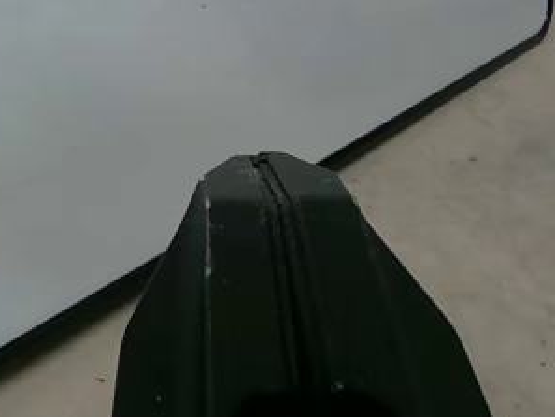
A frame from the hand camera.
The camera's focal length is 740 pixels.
Quick one: how much further out is the spot at (253, 90) than the spot at (10, 296), in mm?
=> 36
Which sits further from the lens, the spot at (527, 391) or the spot at (477, 109)?
=> spot at (477, 109)
Please report the distance between the lens and the spot at (92, 272). I need it in mm.
=> 170
